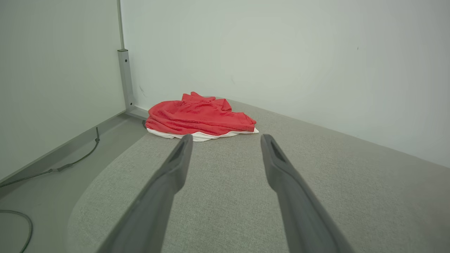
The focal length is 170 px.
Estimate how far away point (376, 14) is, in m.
0.486
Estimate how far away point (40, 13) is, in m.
0.436
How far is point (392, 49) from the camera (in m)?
0.508
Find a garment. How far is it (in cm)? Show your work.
Location: (198, 117)
Opposite edges: (149, 111), (255, 124)
Size in pixels = sqrt((255 - 149)^2 + (124 - 111)^2) = 107 px
Physical size: about 26.3 cm
Distance from the camera = focal length * physical size / size in pixels = 170 * 26.3 / 107 = 41.8 cm
